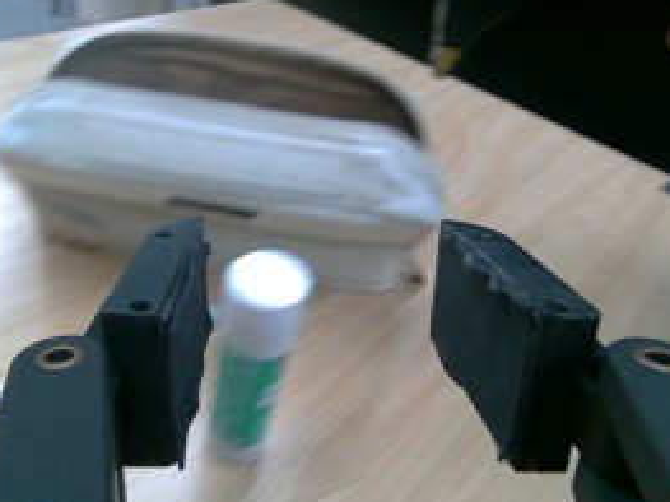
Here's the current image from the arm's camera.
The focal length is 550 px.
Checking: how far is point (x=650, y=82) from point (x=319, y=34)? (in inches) 18.6 in
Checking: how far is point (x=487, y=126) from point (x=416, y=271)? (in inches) 10.0 in
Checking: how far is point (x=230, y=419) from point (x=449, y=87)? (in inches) 19.3 in
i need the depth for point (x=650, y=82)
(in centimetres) 80.8 cm
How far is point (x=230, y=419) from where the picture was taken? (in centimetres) 20.5 cm
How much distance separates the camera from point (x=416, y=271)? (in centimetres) 34.5 cm
